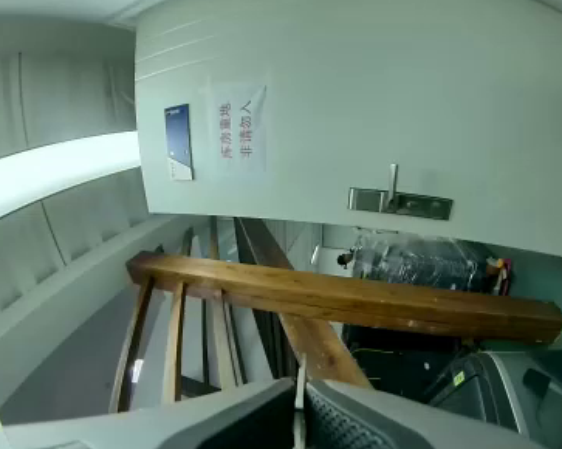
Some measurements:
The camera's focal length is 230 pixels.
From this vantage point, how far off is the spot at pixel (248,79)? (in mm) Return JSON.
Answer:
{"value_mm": 752}
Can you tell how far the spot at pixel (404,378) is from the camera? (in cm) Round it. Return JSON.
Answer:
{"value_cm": 116}
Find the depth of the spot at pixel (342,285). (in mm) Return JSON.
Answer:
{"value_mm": 969}
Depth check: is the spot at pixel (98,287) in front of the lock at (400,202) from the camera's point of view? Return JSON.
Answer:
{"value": false}
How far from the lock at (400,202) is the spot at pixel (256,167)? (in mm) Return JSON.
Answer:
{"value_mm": 502}
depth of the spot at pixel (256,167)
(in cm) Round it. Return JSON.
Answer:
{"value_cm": 84}
